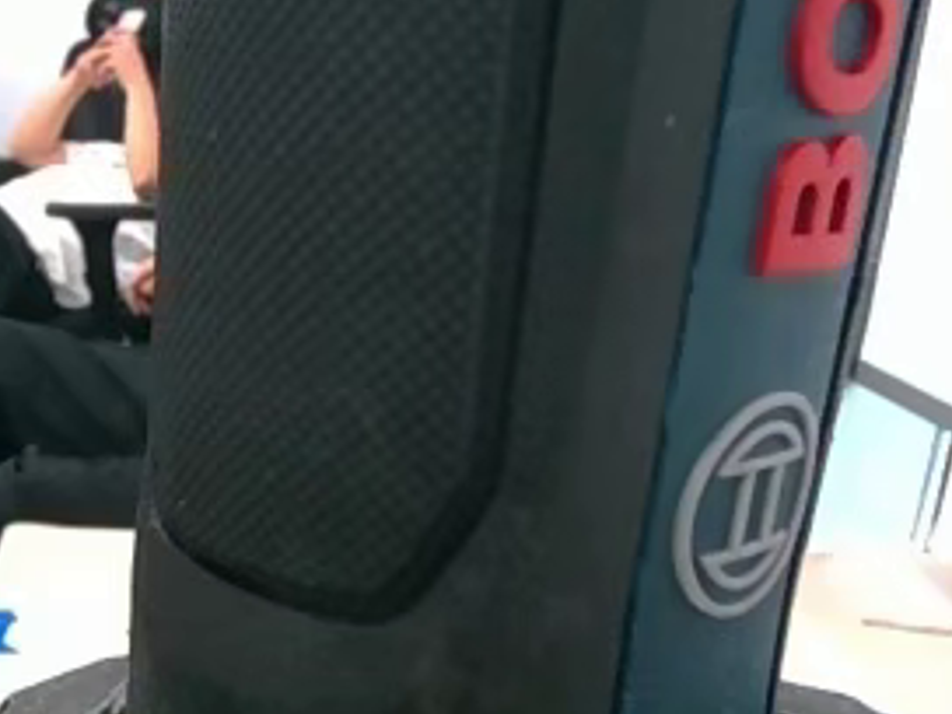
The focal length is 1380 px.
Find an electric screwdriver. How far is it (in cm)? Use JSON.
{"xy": [544, 12], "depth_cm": 5.5}
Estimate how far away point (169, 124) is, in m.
0.07
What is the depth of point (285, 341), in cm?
6.3
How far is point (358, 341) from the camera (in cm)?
6.1
